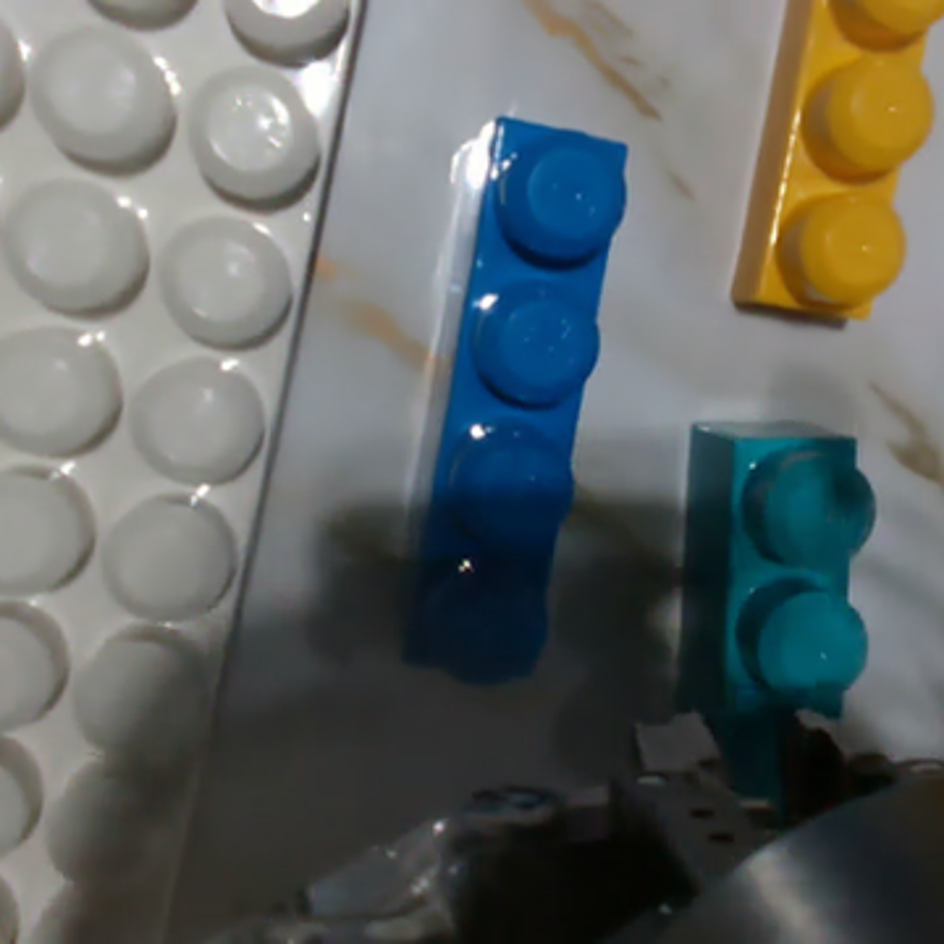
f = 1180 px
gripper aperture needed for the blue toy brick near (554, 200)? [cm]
approximately 3.0 cm
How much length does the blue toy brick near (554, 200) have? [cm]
approximately 11.9 cm
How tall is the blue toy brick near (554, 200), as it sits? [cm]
approximately 5.6 cm
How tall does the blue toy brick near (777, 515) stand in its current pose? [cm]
approximately 5.7 cm
